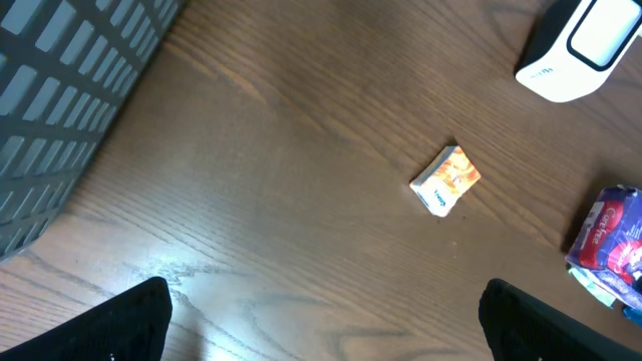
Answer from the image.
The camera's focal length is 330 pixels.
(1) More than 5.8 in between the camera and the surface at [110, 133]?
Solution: Yes
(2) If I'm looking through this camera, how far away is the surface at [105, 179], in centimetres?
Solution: 33.0
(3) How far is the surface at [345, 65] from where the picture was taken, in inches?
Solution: 15.2
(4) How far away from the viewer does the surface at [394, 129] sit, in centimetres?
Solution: 40.2
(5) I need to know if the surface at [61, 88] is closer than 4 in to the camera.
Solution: No
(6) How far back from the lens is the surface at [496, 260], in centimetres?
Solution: 44.1
